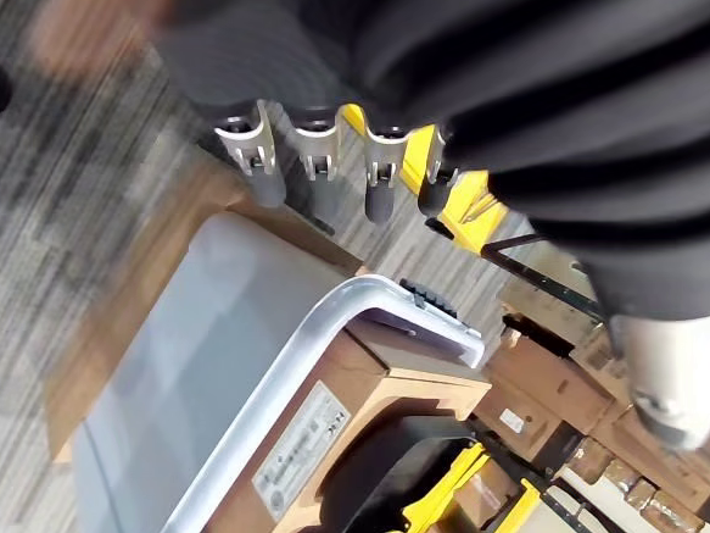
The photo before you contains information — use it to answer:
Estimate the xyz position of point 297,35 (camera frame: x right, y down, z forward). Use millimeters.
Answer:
(-10, -40, 70)

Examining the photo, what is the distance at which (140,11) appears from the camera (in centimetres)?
7.2

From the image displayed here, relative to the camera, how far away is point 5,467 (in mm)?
748

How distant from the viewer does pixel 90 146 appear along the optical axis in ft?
2.024

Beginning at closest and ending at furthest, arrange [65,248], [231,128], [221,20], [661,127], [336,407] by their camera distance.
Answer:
[661,127], [221,20], [231,128], [336,407], [65,248]

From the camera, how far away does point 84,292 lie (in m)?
0.695

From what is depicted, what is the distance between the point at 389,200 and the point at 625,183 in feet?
0.431

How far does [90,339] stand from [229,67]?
78.8cm

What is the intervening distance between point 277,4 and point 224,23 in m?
0.012

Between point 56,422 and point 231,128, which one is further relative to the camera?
point 56,422

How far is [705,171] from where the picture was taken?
49 millimetres

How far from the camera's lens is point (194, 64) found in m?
0.082

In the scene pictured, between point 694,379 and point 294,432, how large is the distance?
31.3 centimetres

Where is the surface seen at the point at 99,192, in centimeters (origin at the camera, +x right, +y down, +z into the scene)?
(-41.4, -11.9, 64.6)

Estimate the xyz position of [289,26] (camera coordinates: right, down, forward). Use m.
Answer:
(-0.011, -0.041, 0.069)

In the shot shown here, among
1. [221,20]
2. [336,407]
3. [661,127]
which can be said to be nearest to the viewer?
[661,127]

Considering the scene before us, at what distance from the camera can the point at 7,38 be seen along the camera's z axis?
20.33 inches

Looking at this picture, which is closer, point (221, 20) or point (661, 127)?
point (661, 127)

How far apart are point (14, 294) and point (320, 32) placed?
2.626 feet

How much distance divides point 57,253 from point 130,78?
305 mm

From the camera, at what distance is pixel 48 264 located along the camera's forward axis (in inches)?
25.57

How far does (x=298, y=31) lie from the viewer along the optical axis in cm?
6.9
